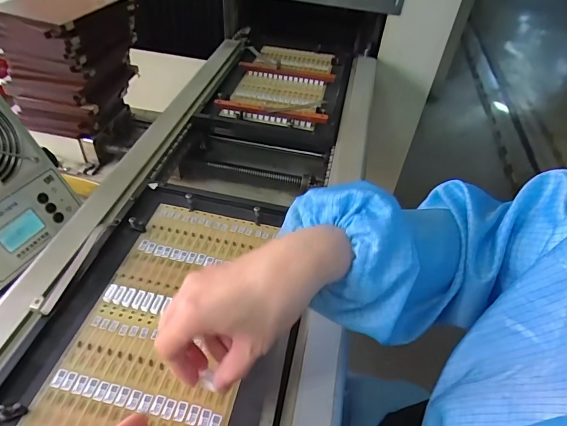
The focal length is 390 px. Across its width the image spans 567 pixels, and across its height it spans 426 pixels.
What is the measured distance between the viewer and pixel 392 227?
265 millimetres

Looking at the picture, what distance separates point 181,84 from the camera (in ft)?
3.672

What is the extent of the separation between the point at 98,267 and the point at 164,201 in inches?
4.66

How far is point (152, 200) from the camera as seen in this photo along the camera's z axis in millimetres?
490

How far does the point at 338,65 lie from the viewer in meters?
0.846

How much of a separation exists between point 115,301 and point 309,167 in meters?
0.478

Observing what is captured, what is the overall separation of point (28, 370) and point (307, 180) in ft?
1.507

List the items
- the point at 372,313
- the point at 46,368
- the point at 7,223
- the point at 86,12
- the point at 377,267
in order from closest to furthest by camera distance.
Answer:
the point at 377,267
the point at 372,313
the point at 46,368
the point at 7,223
the point at 86,12

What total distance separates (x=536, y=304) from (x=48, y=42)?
66.4 centimetres

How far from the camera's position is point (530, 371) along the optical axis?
0.862 ft

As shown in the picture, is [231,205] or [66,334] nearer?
[66,334]

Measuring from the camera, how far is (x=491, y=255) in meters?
0.319

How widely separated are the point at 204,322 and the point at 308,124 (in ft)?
1.504

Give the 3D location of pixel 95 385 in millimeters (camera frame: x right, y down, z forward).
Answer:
(-161, 147, 326)

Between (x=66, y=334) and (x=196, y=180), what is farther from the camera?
(x=196, y=180)

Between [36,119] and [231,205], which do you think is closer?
[231,205]

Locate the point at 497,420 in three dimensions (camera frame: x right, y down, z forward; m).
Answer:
(0.134, 0.129, 0.249)

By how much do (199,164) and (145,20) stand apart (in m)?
0.526

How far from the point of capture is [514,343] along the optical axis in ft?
0.941

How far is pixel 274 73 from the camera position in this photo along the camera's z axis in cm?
77.8

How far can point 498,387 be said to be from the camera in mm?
269

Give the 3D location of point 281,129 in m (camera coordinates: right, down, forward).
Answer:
(-0.003, -0.136, 0.643)

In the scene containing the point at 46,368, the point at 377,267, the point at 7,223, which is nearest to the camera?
the point at 377,267
